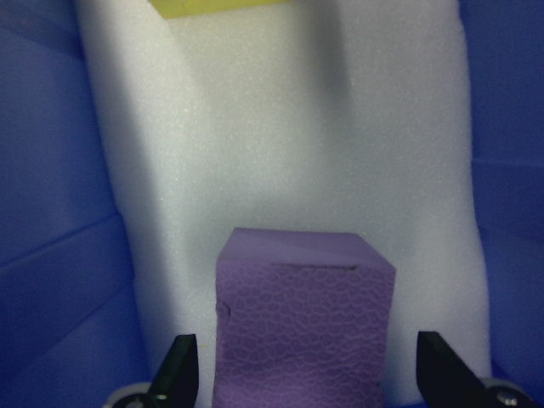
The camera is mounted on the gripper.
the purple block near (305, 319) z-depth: 0.14 meters
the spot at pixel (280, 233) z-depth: 0.18 meters
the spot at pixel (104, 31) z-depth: 0.18 meters
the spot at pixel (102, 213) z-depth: 0.17 meters
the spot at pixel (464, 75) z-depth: 0.18 meters
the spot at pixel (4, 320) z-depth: 0.11 meters
